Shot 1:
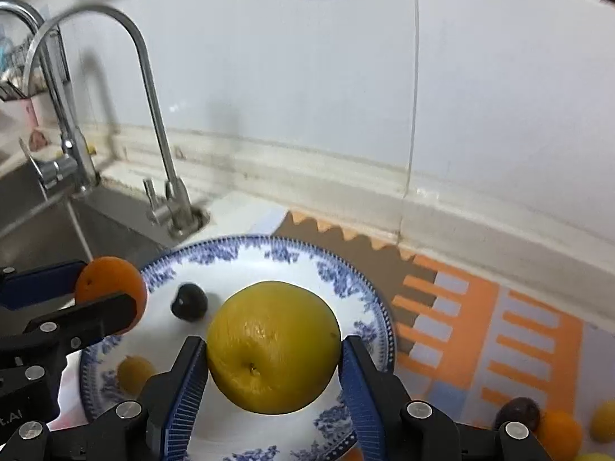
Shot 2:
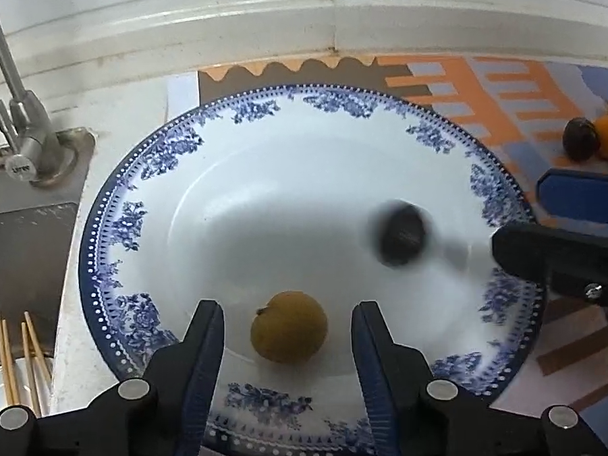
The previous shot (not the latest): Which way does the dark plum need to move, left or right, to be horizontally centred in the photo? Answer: right
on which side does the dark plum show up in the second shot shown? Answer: right
